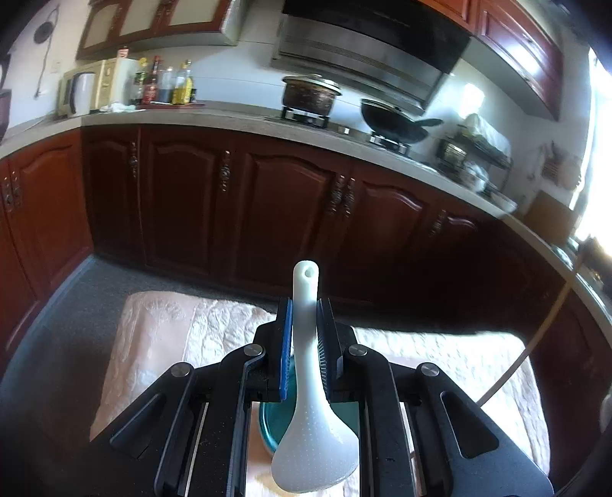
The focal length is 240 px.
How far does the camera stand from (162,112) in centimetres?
59.5

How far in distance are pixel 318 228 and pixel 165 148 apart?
64.1 cm

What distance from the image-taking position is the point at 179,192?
0.769 meters

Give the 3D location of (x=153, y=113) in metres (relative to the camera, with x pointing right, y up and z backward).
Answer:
(-0.515, 0.473, -0.592)

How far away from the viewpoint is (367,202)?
0.807 m

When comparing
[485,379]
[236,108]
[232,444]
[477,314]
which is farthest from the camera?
[236,108]

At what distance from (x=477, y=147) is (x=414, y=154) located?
0.400m

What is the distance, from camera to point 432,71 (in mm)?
805

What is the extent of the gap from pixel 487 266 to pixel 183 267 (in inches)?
55.37

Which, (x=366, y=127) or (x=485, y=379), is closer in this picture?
(x=485, y=379)

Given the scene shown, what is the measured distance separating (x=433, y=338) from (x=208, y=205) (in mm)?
797

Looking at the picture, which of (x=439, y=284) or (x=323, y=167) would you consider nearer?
(x=323, y=167)

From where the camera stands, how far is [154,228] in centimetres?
84.2

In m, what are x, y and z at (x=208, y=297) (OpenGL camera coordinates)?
(-0.437, -0.219, -1.013)

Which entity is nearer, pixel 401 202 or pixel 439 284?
pixel 401 202

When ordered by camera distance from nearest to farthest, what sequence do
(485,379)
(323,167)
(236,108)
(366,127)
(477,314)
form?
(485,379) < (323,167) < (477,314) < (236,108) < (366,127)

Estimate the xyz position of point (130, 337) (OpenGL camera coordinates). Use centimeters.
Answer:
(-24.3, -12.4, -25.0)

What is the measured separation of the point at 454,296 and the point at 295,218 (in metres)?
0.946

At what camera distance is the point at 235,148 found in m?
0.697

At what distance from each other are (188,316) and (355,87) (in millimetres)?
1263

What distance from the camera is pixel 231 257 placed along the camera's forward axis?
36.46 inches

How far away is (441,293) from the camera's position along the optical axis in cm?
105.4

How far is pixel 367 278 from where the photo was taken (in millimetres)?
993
